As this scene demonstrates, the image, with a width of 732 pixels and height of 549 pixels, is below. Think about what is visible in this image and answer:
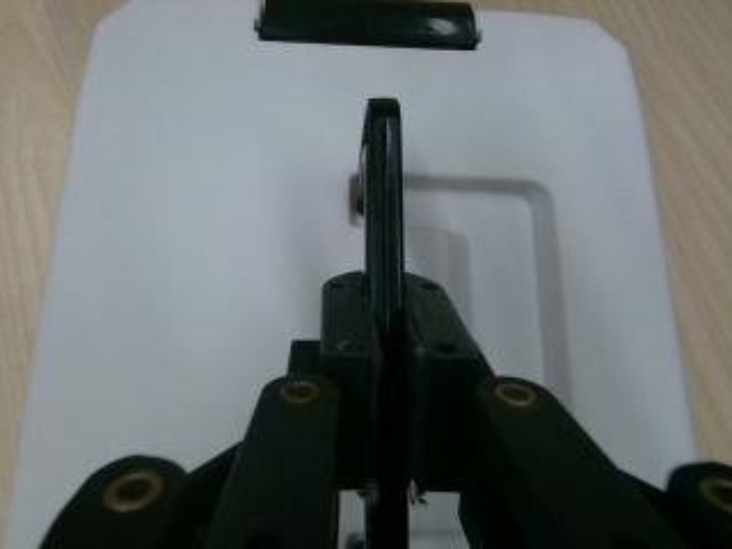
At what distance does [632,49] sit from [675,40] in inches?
0.75

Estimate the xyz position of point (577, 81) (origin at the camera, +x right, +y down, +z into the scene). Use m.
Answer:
(0.066, -0.060, 0.160)

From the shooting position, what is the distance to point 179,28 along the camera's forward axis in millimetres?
149

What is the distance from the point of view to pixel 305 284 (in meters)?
0.118

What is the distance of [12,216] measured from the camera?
0.159 m

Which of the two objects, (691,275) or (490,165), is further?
(691,275)

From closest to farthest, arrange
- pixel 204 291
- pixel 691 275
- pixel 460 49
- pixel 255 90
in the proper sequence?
pixel 204 291, pixel 255 90, pixel 460 49, pixel 691 275

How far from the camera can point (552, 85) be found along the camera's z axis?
0.520 ft

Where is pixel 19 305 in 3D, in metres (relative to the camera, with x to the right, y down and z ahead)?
(-0.113, 0.010, 0.153)

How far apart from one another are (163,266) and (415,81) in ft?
0.301

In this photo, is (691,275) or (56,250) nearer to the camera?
(56,250)

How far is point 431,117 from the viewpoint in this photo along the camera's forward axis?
15.2cm

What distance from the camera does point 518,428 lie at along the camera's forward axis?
0.064 meters

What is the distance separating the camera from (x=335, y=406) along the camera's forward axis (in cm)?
6.7

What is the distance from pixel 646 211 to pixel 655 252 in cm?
1.3

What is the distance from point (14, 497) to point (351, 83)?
0.451 feet

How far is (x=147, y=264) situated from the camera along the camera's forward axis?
13.1 cm
